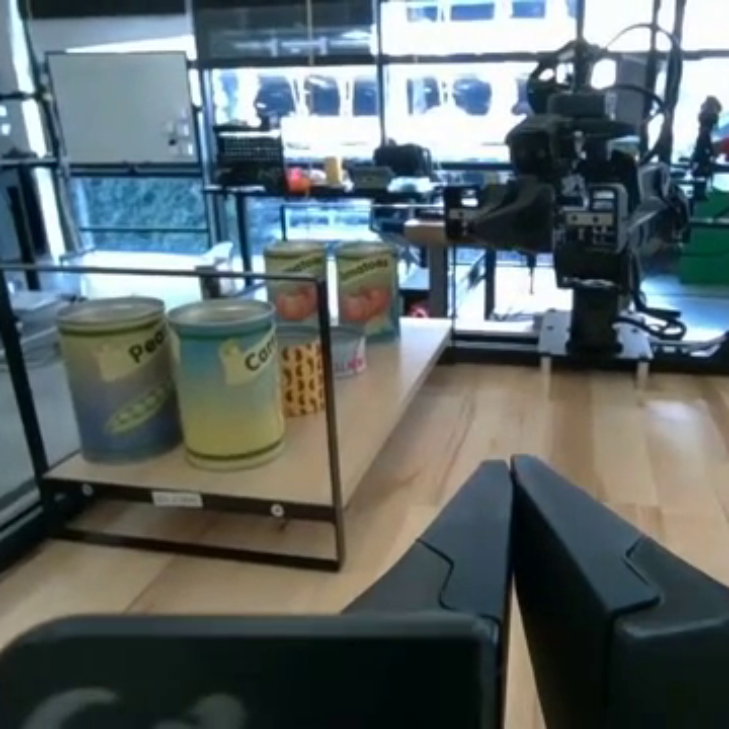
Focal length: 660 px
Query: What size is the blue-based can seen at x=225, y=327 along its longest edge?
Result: 109 millimetres
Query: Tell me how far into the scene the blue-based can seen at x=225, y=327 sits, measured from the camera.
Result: 404 millimetres
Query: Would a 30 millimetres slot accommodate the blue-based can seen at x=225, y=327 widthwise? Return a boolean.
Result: False
